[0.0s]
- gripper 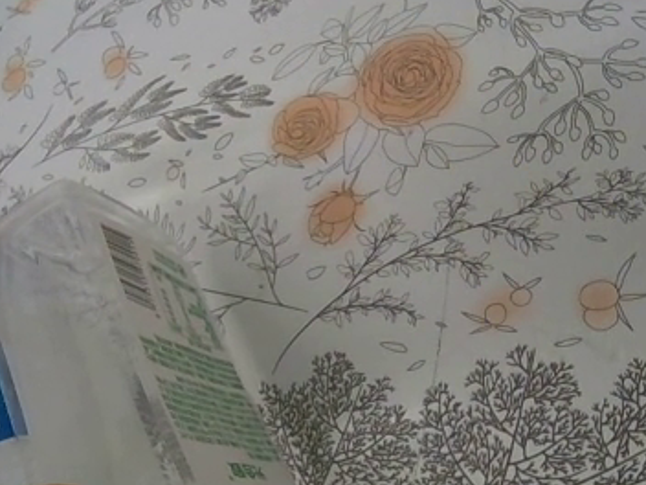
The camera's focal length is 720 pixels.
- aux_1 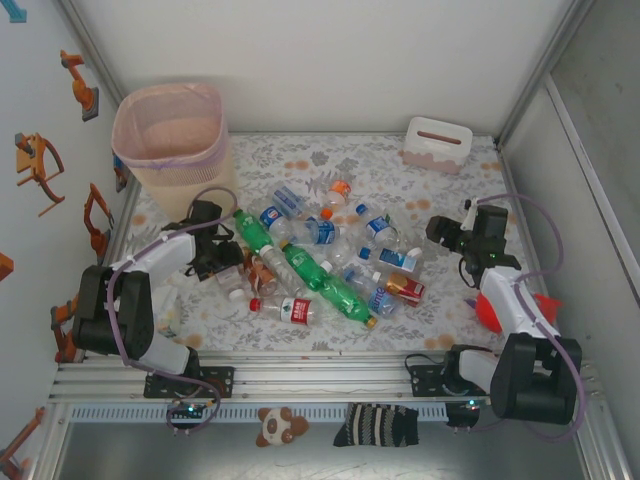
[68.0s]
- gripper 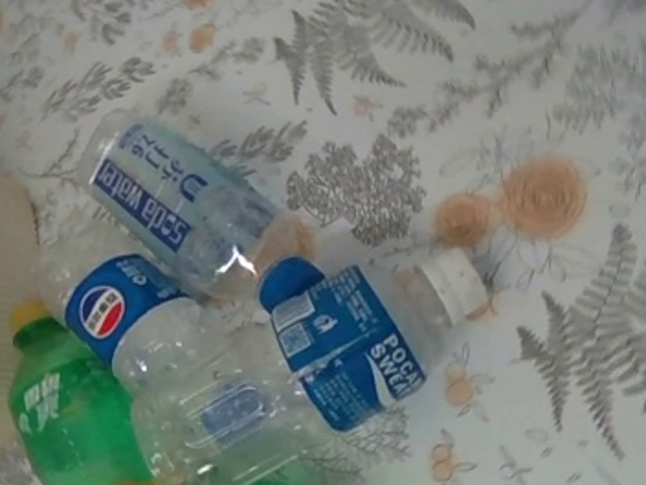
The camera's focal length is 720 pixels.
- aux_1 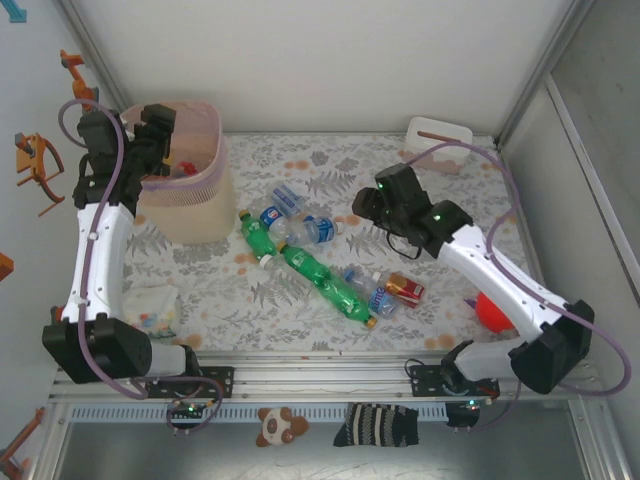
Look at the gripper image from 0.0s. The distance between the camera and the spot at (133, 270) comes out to 215 mm.
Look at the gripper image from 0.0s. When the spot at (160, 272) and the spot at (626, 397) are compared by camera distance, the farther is the spot at (160, 272).
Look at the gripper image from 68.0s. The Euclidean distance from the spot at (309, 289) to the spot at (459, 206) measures 84 mm.
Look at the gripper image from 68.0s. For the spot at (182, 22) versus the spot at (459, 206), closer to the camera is the spot at (459, 206).
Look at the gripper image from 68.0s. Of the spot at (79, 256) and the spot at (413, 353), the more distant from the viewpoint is the spot at (79, 256).
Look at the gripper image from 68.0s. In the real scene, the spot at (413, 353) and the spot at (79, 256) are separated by 205 mm, point to point.
